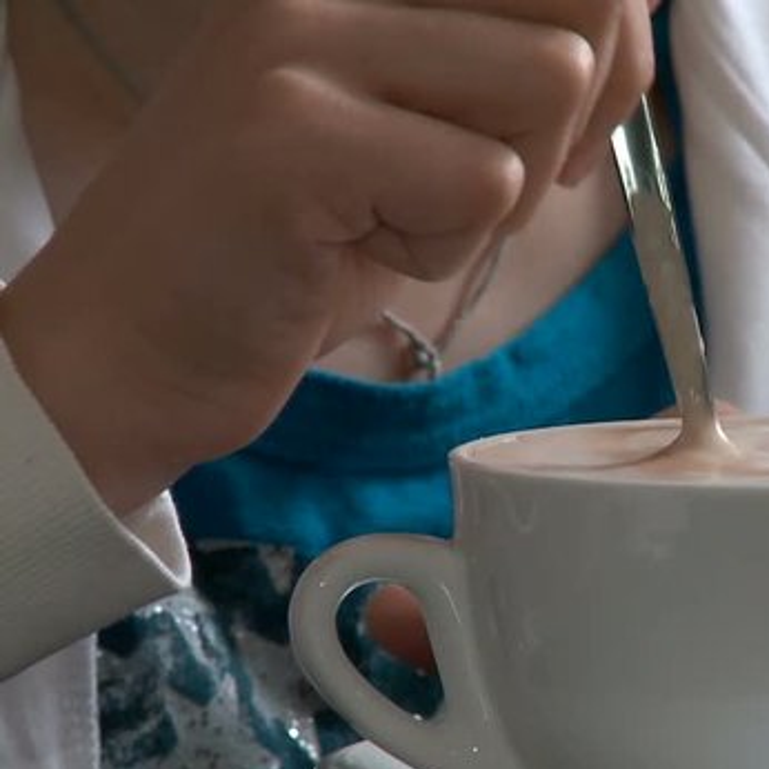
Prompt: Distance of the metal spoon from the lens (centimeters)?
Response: 51.2 cm

